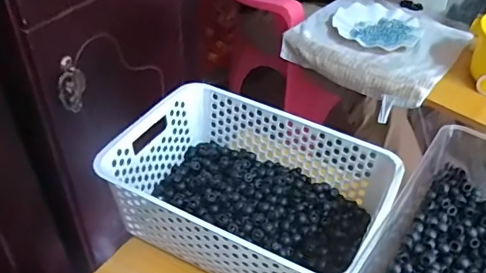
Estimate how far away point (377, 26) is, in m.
1.005
